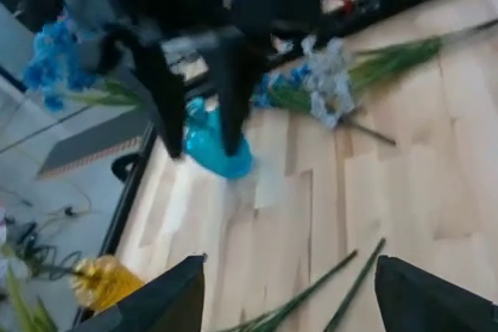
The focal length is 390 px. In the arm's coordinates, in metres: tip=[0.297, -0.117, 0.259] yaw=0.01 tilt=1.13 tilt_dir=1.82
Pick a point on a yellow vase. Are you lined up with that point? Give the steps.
Yellow vase: pixel (103, 282)
Where the gripper would land if lowered straight down: below the picture
Offset right in the picture ~ -0.344 m
Offset up in the picture ~ 0.196 m
Picture right, in the arm's axes = (cos(yaw), sin(yaw)) = (cos(0.01), sin(0.01)) = (1.000, 0.010)
Picture up, in the arm's axes = (-sin(yaw), cos(yaw)) = (-0.010, 1.000)
Move = offset right * picture right + offset up * picture up = -0.344 * (1.000, 0.010) + 0.196 * (-0.010, 1.000) = (-0.346, 0.193) m
Target = tip + move = (0.297, -0.117) + (-0.346, 0.193) = (-0.049, 0.076) m
Distance to move = sqrt((-0.346)**2 + 0.193**2) = 0.396 m
Lined up (within 0.02 m)? 0.396 >= 0.02, so no
